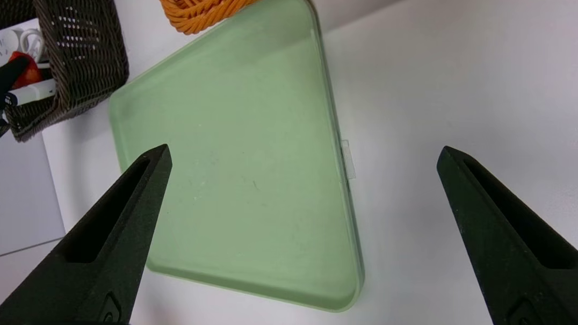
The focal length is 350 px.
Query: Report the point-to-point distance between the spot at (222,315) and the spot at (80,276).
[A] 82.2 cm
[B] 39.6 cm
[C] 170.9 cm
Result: B
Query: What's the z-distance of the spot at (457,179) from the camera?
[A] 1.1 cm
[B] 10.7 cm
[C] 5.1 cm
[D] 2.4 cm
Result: B
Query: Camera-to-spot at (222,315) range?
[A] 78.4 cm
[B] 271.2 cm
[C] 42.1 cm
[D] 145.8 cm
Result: C
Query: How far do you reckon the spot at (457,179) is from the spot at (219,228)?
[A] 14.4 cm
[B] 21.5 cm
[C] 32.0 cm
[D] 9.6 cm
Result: C
